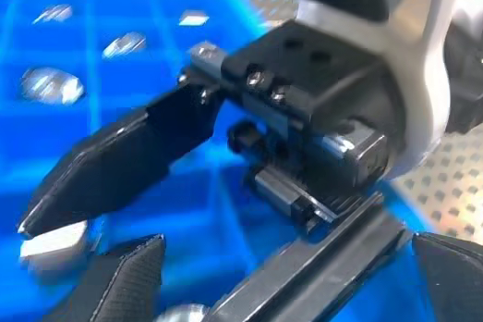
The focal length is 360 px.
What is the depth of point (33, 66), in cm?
21.1
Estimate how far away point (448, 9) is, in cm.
9.2
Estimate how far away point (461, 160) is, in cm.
28.1
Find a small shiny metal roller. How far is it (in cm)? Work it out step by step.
Position in the image: (44, 85)
Edges: (21, 86), (82, 86)
Size in the image = 82 - 21 = 61 px
True size ~ 3.4 cm
Depth = focal length * true size / size in the image = 360 * 3.4 / 61 = 20.1 cm
